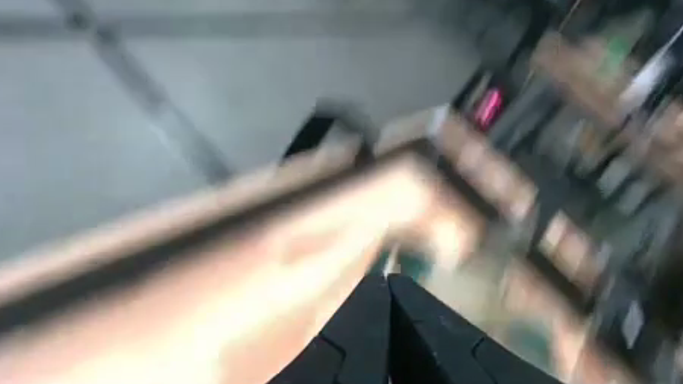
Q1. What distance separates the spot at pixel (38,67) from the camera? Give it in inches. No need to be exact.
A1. 65 inches

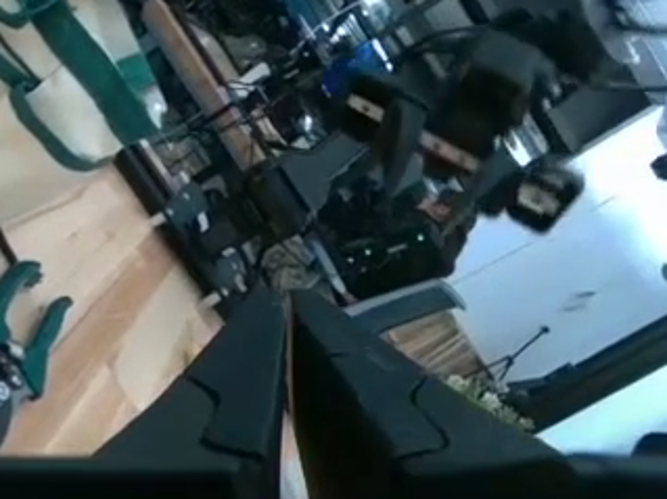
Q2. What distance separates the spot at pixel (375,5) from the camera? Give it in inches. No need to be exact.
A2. 156 inches

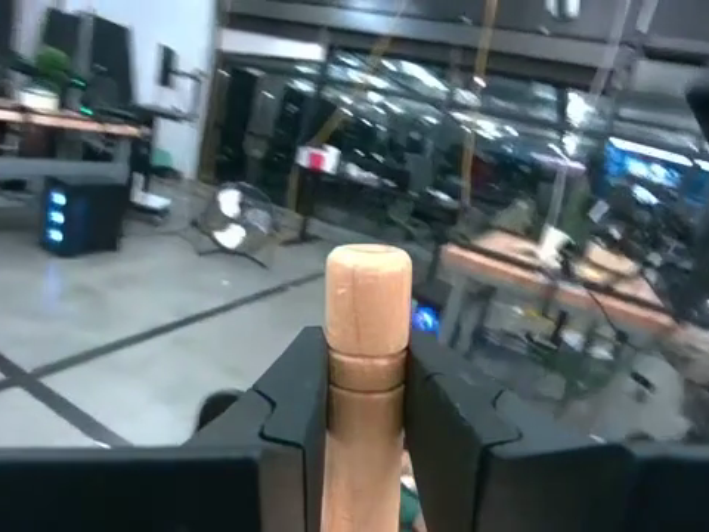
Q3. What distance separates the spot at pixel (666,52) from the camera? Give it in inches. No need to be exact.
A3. 133 inches

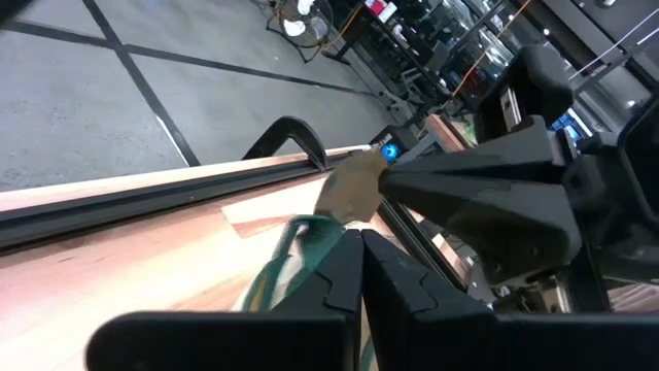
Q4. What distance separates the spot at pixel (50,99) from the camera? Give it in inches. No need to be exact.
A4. 51 inches

